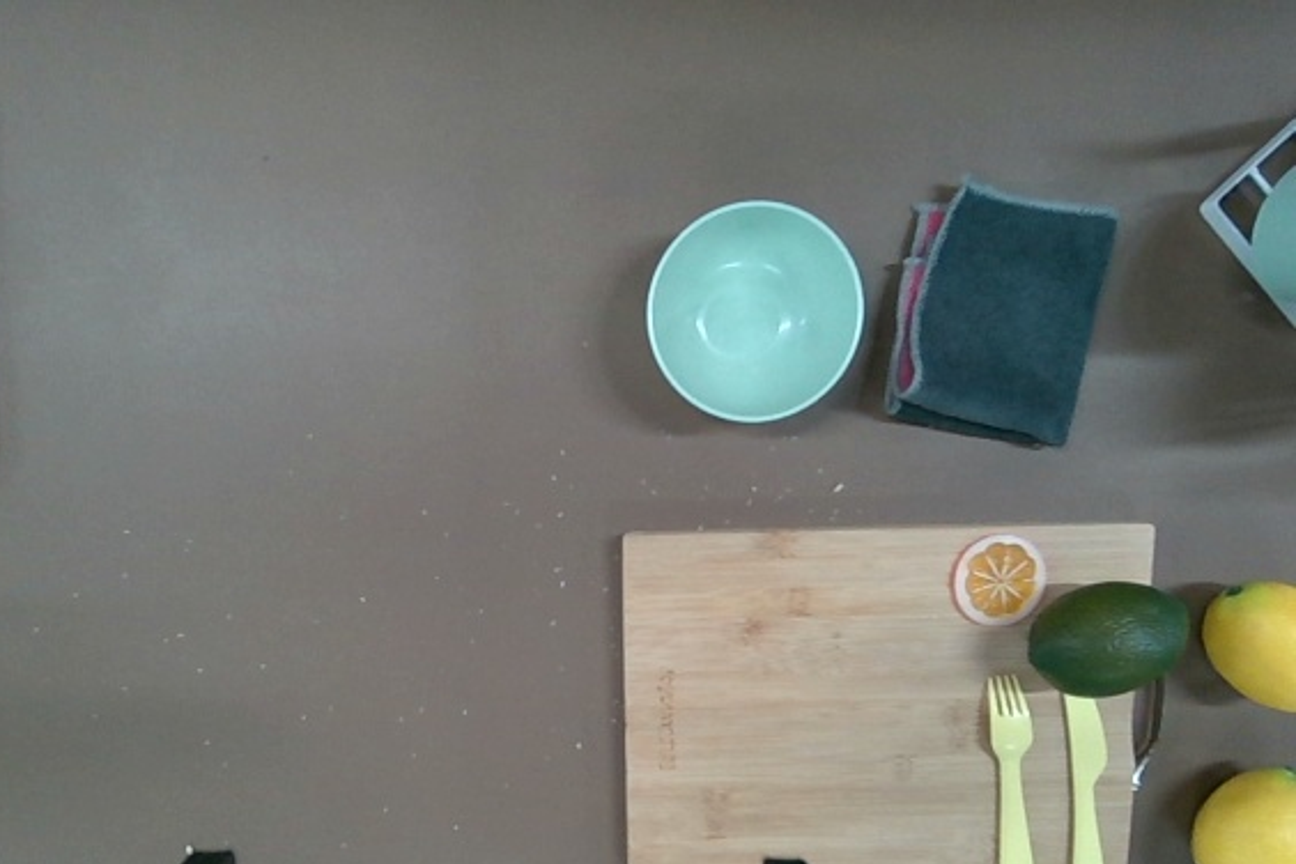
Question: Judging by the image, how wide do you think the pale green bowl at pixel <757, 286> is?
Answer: roughly 118 millimetres

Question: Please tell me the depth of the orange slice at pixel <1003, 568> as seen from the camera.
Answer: Somewhere near 545 millimetres.

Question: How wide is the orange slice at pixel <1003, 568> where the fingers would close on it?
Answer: Roughly 55 millimetres.

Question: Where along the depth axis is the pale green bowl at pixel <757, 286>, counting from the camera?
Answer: Around 522 millimetres.

